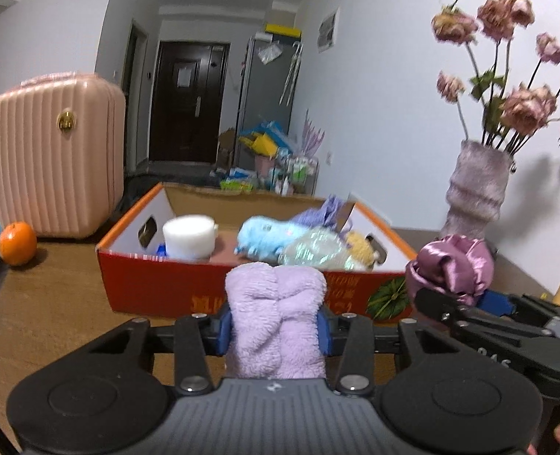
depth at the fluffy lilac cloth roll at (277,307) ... 12.9 centimetres
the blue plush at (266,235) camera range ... 28.1 centimetres
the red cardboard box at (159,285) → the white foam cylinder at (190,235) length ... 7.6 centimetres
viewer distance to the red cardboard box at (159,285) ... 21.8 centimetres
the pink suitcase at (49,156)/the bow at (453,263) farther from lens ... the pink suitcase
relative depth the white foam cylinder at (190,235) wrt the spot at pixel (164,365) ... 9.4 centimetres
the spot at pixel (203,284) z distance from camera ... 22.2 centimetres
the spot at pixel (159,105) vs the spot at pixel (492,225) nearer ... the spot at pixel (492,225)
